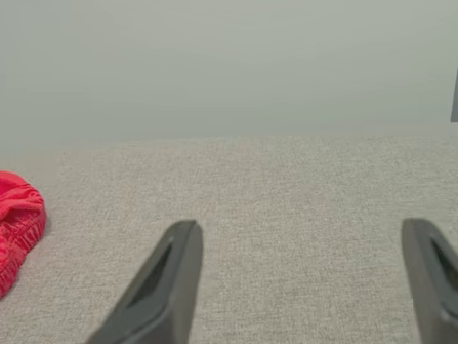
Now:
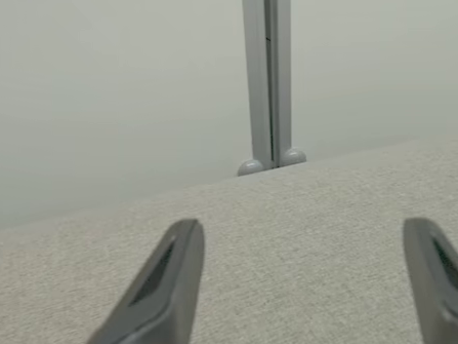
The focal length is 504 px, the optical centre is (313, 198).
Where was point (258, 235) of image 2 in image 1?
out of view
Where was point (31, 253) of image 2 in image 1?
[305, 146]
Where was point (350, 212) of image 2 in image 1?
out of view
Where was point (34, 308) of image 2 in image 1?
[316, 175]
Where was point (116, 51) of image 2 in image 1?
[358, 17]
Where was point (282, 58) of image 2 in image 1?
out of view
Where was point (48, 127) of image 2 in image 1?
[295, 73]
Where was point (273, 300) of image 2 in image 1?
out of view
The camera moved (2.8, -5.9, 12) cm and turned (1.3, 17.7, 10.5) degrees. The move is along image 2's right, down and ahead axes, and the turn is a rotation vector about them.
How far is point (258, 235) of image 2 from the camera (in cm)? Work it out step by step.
In image 1: out of view, so can't triangulate
Depth by eye ≈ 33.5 cm
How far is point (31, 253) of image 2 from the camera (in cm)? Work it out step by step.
In image 1: (305, 146)
Lens distortion: small
Without the rotation = (305, 146) rotated by (-1.3, -17.7, -10.5) degrees = (135, 172)
Shift in x = 135 - 31 = 104 px
Pixels from centre = 135 - 313 = -178 px
Depth = (focal length × move right - pixels from centre × move ahead) / shift = (504 × 2.8 - (-178) × 12) / 104 = (1411.2 - (-2136)) / 104 = 3547.2 / 104 = 34.1 cm
